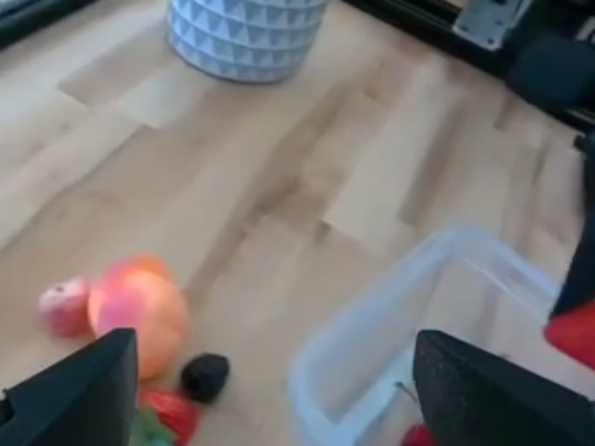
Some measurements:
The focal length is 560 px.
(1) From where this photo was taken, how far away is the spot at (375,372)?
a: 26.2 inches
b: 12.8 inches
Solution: b
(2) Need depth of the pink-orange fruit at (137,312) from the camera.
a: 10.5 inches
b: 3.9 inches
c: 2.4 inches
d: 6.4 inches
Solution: a
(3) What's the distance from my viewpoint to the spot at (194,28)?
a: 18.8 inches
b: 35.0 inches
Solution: a
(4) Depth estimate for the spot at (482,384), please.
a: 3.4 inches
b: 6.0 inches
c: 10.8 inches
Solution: a
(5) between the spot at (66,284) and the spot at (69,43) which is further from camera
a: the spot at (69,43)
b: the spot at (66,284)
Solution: a
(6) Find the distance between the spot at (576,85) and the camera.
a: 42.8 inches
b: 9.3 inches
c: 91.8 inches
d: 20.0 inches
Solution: b
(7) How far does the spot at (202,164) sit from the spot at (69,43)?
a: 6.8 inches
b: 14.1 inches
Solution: a
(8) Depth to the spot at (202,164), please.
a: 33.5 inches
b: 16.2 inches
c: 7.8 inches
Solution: b
